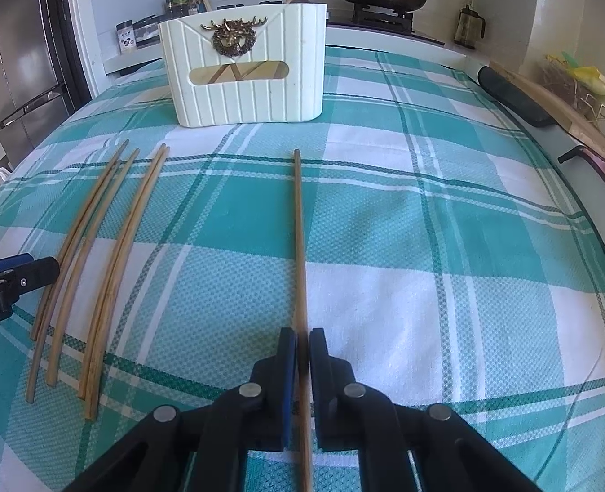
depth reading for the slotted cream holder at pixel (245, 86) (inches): 9.0
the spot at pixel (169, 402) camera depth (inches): 4.0
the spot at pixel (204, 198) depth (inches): 7.3
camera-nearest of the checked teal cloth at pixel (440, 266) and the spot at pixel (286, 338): spot at pixel (286, 338)
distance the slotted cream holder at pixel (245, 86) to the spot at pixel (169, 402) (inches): 10.1
